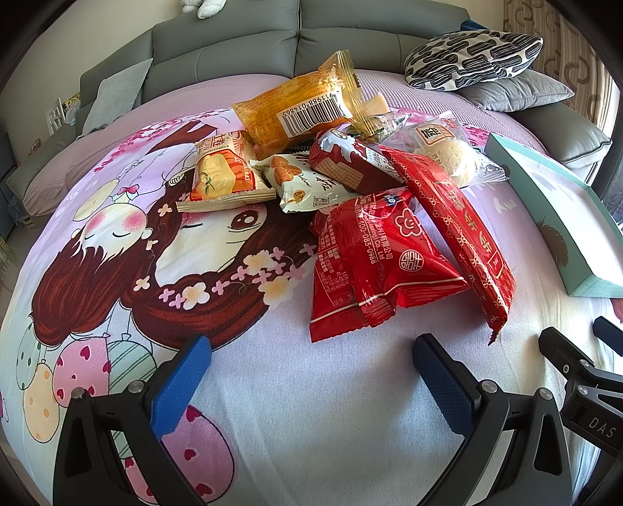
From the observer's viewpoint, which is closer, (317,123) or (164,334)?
(164,334)

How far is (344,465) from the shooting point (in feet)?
0.236

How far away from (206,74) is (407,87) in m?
0.792

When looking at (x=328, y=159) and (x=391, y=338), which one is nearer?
(x=391, y=338)

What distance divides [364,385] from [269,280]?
0.072 metres

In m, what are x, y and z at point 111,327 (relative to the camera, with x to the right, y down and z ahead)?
(-0.121, 0.036, 0.105)

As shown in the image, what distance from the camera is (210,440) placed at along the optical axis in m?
0.077

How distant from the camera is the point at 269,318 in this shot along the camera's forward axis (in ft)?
0.372

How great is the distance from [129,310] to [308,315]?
10.9 centimetres

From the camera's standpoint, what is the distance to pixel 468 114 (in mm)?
339

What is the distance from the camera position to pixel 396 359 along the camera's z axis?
0.099 m

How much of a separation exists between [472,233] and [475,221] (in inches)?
0.71

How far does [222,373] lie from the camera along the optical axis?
97 millimetres

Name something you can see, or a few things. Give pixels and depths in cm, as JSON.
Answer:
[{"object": "bright red packet", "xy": [366, 257], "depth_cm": 9.0}, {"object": "pale round pastry", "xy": [452, 152], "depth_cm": 13.3}, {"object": "small orange-and-cream packet", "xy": [224, 171], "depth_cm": 14.5}, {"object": "orange-yellow packet", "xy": [296, 109], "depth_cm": 14.0}, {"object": "cartoon-print bedsheet", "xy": [296, 420], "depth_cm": 8.5}, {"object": "white packet", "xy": [300, 183], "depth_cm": 13.9}]

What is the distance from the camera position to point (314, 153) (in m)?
0.141

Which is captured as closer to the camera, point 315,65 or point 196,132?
point 196,132

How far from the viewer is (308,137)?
160 millimetres

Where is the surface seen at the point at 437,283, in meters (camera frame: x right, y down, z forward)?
(0.049, 0.006, 0.084)
